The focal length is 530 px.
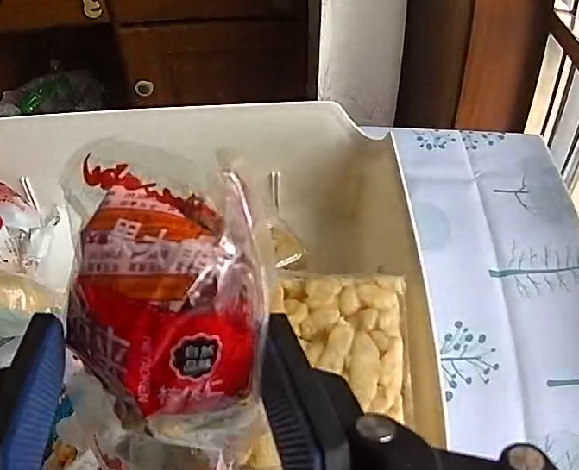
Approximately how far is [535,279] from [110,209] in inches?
12.25

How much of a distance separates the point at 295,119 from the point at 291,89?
616 mm

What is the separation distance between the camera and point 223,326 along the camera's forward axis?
10.2 centimetres

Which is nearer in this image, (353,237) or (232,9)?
(353,237)

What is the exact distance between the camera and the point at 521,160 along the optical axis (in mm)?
412

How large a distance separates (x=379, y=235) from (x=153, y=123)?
15.4 centimetres

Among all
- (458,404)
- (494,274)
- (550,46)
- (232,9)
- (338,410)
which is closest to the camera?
(338,410)

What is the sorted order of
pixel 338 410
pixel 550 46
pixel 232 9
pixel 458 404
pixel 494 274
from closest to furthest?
pixel 338 410, pixel 458 404, pixel 494 274, pixel 550 46, pixel 232 9

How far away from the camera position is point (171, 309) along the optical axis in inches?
3.85

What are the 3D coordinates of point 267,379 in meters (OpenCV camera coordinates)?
(-0.004, 0.030, 0.108)

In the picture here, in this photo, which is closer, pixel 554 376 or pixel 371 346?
pixel 371 346

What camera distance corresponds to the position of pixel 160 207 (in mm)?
110

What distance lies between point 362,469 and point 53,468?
189 millimetres

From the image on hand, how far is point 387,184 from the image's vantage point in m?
0.29

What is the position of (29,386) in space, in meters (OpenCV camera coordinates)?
(-0.044, 0.028, 0.082)

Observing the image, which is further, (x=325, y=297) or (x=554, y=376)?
(x=554, y=376)

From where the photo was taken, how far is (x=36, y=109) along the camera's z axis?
3.949 ft

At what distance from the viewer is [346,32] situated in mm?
586

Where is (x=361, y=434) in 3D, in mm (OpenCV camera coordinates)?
(13, 31, 79)

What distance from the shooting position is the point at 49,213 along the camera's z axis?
35.7cm

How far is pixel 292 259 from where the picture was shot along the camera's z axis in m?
0.31

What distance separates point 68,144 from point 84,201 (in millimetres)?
232

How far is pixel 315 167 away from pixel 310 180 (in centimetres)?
1.1
